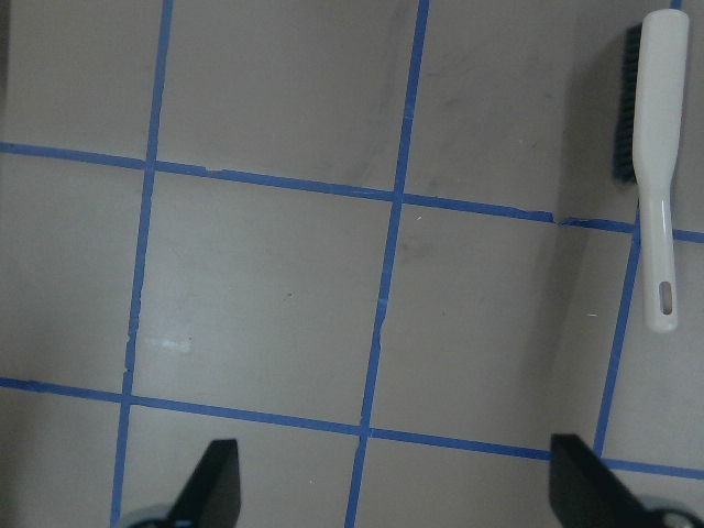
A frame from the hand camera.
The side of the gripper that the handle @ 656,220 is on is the right.
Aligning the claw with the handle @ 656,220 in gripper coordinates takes 25 cm to the right and 7 cm up.
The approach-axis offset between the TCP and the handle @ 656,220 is 29 cm.
